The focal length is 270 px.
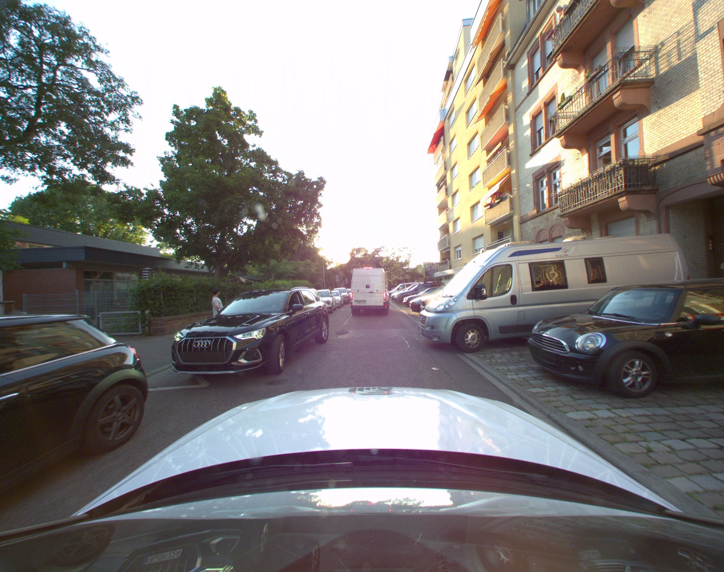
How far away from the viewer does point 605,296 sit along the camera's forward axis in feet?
15.6

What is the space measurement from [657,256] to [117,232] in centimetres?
6772

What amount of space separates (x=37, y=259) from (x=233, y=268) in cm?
866

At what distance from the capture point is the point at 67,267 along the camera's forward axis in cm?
1344

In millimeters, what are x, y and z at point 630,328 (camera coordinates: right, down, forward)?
(3414, 568, 3513)

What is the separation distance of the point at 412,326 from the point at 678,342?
7.48 m

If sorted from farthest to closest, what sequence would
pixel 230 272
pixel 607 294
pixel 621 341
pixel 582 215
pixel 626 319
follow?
pixel 230 272 → pixel 582 215 → pixel 607 294 → pixel 626 319 → pixel 621 341

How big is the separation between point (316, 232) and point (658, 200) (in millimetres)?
16673

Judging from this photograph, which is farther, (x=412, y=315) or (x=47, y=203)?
(x=412, y=315)

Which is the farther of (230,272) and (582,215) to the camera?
(230,272)

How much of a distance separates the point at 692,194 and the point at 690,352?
7291 millimetres

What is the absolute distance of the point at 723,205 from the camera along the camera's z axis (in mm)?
6664

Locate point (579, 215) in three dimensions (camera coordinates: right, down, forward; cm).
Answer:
(864, -277, 1101)

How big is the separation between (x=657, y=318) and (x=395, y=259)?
6328 cm

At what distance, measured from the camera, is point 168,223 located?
16.6 meters

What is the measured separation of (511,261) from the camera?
247 inches

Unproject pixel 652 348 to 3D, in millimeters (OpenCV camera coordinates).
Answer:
(3596, 795, 3409)

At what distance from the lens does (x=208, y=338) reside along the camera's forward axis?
434 cm

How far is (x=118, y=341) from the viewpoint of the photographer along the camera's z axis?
299 cm

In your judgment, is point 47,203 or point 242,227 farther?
point 242,227

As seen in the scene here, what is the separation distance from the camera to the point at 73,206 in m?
6.96

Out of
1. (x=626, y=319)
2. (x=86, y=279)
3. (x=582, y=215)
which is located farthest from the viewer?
(x=86, y=279)

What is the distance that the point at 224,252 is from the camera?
55.4ft
